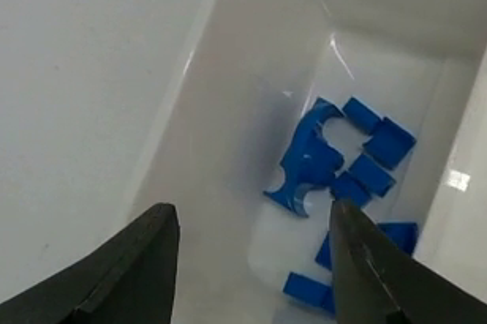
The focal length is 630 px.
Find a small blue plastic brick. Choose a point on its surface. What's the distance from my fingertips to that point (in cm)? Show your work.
Where the fingertips would meet: at (253, 215), depth ≈ 14.9 cm
Small blue plastic brick: at (389, 144), depth ≈ 26.0 cm
Forward = object depth - fingertip depth = 26.0 - 14.9 = 11.1 cm
Right of the fingertips ≈ 5.3 cm
Down from the fingertips ≈ -1.5 cm
Distance = sqrt(forward^2 + right^2 + down^2) = sqrt(11.1^2 + 5.3^2 + (-1.5)^2) = 12.4 cm
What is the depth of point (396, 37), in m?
0.273
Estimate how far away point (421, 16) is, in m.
0.243
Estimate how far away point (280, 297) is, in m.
0.271
